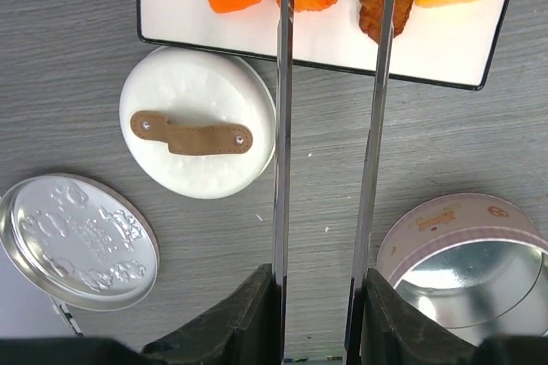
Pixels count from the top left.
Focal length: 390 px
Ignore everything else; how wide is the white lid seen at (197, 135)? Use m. around 0.105 meters
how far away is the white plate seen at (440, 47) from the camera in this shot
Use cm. around 23.3 centimeters
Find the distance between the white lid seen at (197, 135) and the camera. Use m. around 0.251 meters
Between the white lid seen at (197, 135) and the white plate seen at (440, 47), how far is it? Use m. around 0.159 meters
